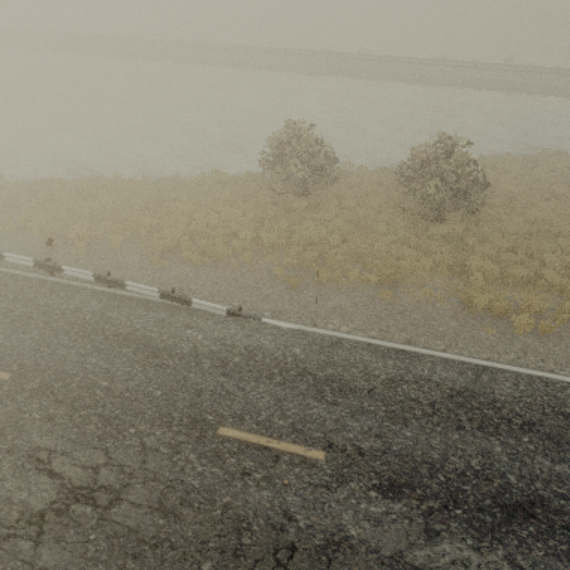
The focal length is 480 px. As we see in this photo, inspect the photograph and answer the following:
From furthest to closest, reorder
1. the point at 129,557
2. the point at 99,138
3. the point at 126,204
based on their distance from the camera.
the point at 99,138 > the point at 126,204 > the point at 129,557

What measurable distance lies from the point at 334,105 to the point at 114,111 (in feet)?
46.2

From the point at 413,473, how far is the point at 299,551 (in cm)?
260

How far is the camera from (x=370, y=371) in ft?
37.8

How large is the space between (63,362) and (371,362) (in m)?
7.39

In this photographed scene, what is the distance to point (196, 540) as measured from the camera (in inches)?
334

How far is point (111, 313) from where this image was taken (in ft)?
43.0

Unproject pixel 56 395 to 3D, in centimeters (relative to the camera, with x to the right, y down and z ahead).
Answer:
(-507, 241, 1083)

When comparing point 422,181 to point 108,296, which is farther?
point 422,181

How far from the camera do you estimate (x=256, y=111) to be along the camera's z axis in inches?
1163

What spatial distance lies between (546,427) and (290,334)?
6.06 metres

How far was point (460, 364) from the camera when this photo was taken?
11811 millimetres

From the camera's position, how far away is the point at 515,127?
88.3 feet

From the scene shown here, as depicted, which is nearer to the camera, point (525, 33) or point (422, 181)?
point (422, 181)

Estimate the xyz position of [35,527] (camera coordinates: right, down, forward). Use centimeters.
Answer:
(-434, 418, 867)

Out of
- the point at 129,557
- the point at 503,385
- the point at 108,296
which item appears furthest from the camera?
the point at 108,296

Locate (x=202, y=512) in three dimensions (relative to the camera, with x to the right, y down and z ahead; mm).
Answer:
(-1461, 4009, 8845)

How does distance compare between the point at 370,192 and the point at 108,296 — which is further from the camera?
the point at 370,192

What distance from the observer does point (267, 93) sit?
108 feet

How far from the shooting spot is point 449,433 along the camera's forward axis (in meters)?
10.2
